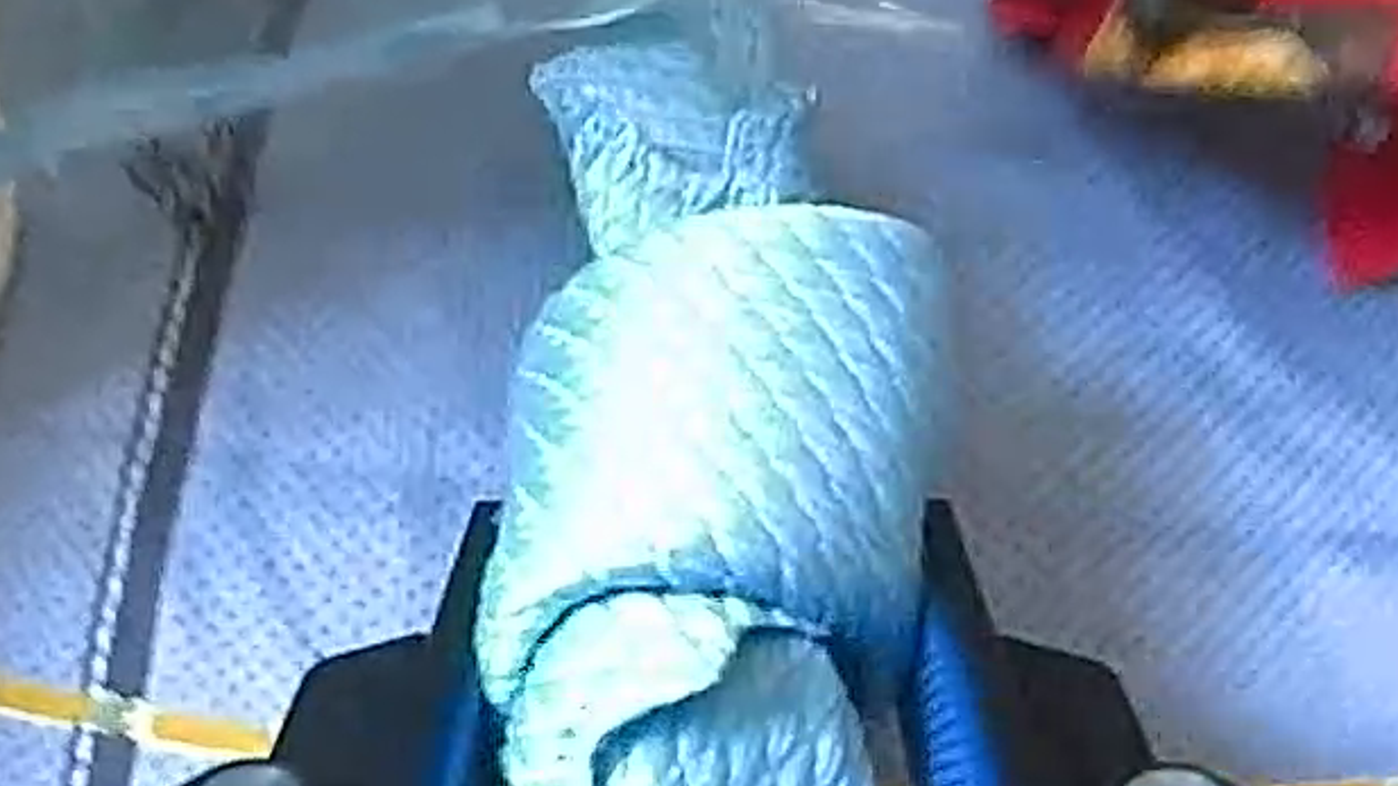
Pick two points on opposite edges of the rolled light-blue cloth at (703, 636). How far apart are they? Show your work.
Physical size: about 3.2 cm
Opposite edges: (477, 622), (907, 650)
Apparent size = sqrt((907 - 477)^2 + (650 - 622)^2) = 431 px
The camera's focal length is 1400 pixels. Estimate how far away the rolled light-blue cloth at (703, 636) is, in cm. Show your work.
Depth = focal length * physical size / apparent size = 1400 * 3.2 / 431 = 10.4 cm
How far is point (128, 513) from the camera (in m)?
0.147
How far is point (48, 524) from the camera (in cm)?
14.5
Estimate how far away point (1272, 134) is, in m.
0.189
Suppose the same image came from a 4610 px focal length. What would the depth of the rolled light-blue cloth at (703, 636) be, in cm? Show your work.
Depth = focal length * physical size / apparent size = 4610 * 3.2 / 431 = 34.2 cm
